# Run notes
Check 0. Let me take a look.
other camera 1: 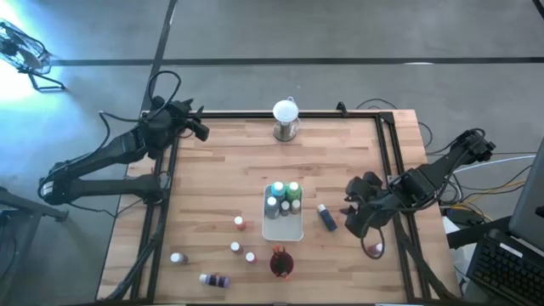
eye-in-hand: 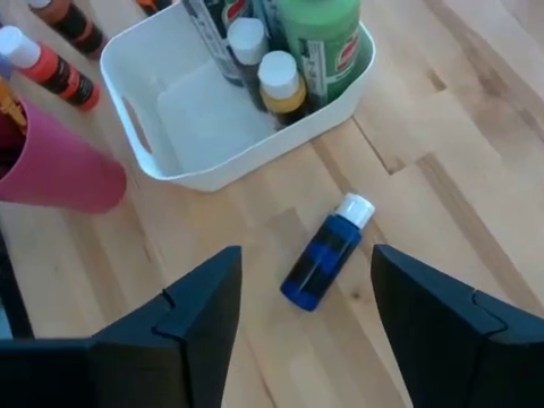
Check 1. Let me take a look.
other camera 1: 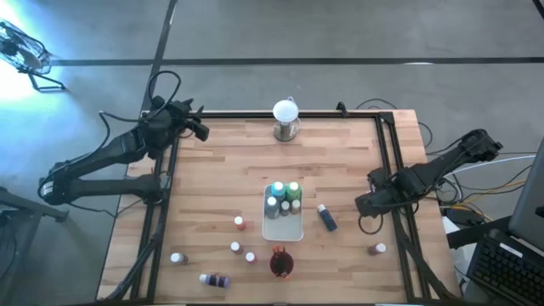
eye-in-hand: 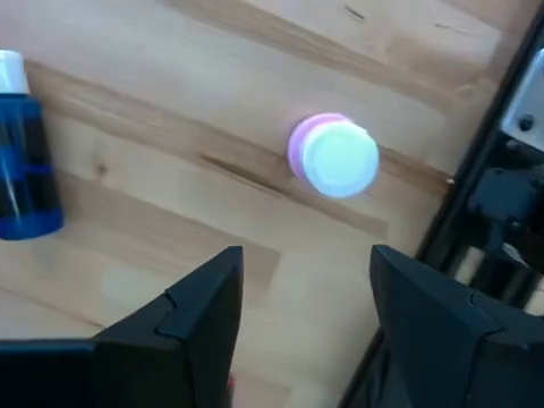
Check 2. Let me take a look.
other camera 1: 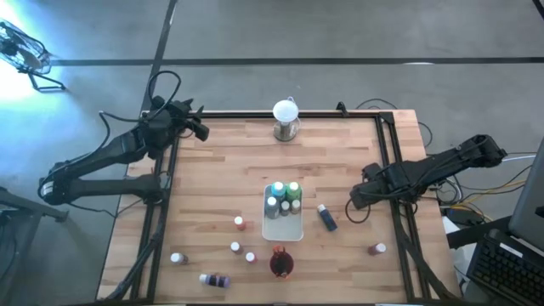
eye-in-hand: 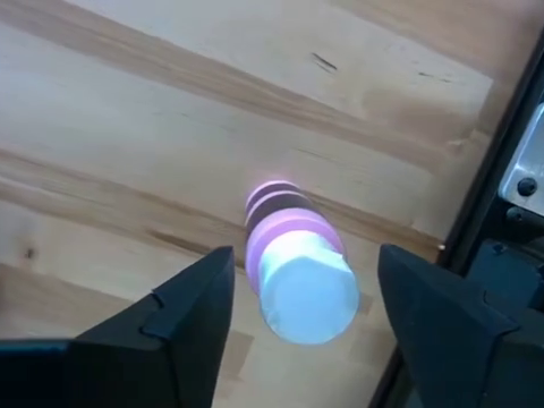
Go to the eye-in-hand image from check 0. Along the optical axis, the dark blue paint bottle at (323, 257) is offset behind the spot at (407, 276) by 0.205 metres.
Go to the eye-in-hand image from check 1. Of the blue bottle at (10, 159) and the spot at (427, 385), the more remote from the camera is the blue bottle at (10, 159).
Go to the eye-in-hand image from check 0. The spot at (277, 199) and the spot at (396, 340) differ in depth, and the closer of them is the spot at (396, 340).
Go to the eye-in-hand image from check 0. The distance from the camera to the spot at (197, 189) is 0.329 metres.
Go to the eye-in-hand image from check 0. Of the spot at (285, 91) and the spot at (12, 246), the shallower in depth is the spot at (285, 91).
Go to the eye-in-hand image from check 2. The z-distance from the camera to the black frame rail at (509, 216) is 0.174 metres.
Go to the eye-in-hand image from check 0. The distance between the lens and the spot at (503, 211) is 0.300 metres.
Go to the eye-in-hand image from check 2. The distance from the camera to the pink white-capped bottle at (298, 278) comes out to 0.094 metres.
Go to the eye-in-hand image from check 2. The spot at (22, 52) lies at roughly 0.169 metres from the camera.
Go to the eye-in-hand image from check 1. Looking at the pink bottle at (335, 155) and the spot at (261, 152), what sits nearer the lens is the pink bottle at (335, 155).
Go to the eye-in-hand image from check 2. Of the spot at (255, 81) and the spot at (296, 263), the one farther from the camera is the spot at (255, 81).
